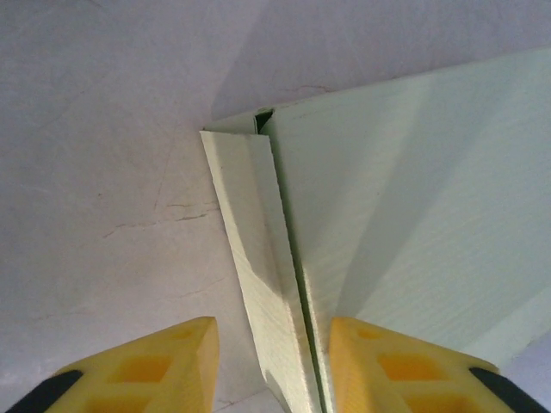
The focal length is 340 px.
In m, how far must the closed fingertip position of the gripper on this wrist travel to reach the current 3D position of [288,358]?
0.01

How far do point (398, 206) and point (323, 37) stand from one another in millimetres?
68

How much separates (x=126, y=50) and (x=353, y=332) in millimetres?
96

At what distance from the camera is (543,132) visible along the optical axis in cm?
13.5

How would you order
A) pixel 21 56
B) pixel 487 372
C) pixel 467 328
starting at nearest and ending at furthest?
pixel 487 372 < pixel 21 56 < pixel 467 328

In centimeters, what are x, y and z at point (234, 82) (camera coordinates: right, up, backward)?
(-1.2, 4.1, -11.0)

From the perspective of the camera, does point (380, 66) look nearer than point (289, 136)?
No

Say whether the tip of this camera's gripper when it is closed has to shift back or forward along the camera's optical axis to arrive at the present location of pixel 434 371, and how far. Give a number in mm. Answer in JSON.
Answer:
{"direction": "back", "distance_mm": 30}

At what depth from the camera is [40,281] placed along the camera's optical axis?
0.311 feet

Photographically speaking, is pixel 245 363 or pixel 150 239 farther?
pixel 245 363

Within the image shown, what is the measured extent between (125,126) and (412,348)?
94mm

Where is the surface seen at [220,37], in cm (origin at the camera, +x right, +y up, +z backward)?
(-1.6, 5.3, -10.5)

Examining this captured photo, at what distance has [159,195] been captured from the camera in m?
0.11

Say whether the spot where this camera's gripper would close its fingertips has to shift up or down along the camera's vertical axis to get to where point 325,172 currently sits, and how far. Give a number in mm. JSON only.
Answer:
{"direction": "up", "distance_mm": 44}

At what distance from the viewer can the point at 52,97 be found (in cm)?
8.8

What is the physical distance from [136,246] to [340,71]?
0.319ft

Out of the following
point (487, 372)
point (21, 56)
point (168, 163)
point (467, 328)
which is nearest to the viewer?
point (487, 372)

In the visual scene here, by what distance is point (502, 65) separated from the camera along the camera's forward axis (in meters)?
0.12

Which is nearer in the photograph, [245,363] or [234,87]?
[234,87]

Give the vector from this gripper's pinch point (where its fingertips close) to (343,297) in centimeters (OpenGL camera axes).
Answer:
(2.0, 1.0, -0.3)

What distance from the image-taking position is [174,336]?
3.03 inches

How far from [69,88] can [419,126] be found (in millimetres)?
100

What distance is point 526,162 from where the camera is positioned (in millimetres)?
133

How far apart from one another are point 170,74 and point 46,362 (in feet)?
0.31

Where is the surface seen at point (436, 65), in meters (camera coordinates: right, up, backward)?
(0.076, 0.065, -0.154)

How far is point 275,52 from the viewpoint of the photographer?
115 mm

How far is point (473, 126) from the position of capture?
11.4 centimetres
